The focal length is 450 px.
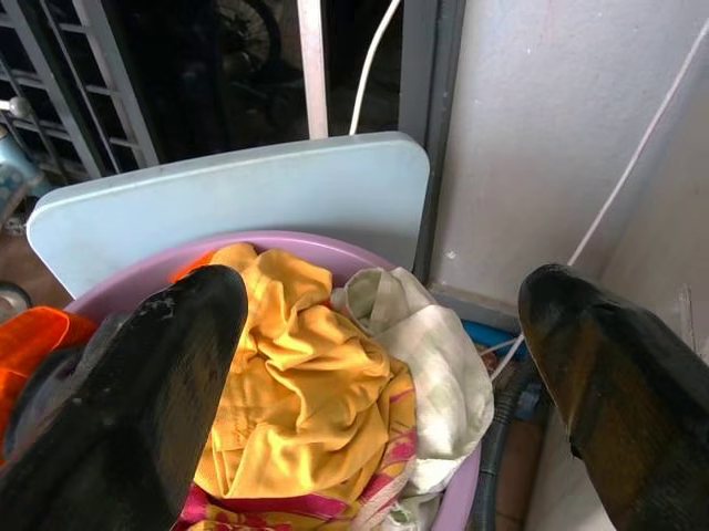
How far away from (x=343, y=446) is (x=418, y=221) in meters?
0.279

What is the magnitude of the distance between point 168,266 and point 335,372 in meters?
0.215

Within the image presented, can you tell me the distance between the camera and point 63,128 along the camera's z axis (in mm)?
1071

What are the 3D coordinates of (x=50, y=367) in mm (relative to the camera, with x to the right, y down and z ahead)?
(-201, 67, 288)

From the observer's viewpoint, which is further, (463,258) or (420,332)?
(463,258)

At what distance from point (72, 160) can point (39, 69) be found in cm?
25.1

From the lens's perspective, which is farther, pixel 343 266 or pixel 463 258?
pixel 463 258

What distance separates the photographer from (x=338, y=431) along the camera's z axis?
22.1 cm

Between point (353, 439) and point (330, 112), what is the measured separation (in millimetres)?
827

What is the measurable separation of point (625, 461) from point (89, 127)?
4.145 feet

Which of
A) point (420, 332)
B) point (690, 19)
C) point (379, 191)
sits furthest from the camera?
point (690, 19)

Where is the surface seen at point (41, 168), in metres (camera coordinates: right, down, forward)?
(-0.837, -0.253, 1.163)

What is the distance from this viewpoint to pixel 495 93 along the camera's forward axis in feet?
2.298

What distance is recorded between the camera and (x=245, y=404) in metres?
0.221

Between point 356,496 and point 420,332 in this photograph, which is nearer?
point 356,496

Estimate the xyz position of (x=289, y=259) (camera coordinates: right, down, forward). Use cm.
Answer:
(-4.3, -0.3, 27.5)

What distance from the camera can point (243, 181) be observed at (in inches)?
15.13

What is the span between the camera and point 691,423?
5.7cm

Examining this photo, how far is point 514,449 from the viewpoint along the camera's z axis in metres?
0.828

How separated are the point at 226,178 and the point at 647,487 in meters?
0.367

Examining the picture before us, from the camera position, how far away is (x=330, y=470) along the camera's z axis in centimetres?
21.9

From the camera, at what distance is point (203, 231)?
39.6cm

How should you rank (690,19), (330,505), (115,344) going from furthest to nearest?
(690,19), (330,505), (115,344)
